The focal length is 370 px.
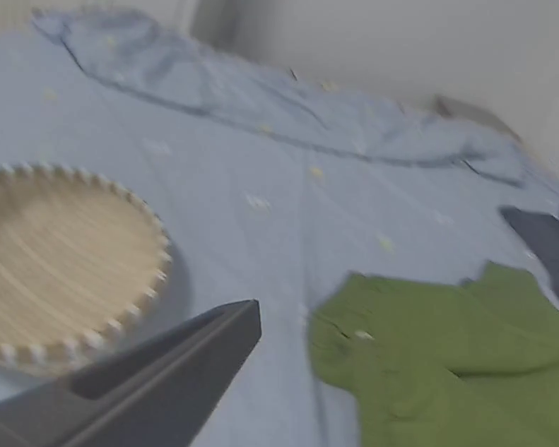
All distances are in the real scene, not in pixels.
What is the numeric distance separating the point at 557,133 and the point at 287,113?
1138 millimetres

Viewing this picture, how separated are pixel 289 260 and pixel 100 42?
785mm

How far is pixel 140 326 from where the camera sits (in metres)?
0.427

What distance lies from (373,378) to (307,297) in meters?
0.166

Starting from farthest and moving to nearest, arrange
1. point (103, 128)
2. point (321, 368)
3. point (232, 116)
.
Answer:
1. point (232, 116)
2. point (103, 128)
3. point (321, 368)

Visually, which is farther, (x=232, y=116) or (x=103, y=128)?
(x=232, y=116)

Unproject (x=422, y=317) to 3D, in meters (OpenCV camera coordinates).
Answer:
(0.183, 0.134, 0.478)

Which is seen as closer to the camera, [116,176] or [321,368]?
[321,368]

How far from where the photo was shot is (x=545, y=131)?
1241mm

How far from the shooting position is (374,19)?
5.158 feet

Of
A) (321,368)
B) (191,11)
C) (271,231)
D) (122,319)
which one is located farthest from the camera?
(191,11)

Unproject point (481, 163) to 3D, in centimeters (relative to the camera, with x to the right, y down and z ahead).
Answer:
(62.1, -17.2, 101.1)

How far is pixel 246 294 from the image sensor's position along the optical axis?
1.639 feet

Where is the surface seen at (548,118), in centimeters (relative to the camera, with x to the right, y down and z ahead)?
(113.5, -42.1, 122.9)

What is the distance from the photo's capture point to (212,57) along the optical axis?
3.402 feet

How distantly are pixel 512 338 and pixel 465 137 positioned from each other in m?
0.745

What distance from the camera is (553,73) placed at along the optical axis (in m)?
1.213

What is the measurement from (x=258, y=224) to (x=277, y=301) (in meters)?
0.156

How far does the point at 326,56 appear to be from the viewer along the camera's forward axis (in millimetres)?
1721

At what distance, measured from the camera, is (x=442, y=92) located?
1.747 metres

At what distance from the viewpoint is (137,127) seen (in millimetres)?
750

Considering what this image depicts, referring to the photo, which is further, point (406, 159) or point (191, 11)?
point (191, 11)

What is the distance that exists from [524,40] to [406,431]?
200.8 cm
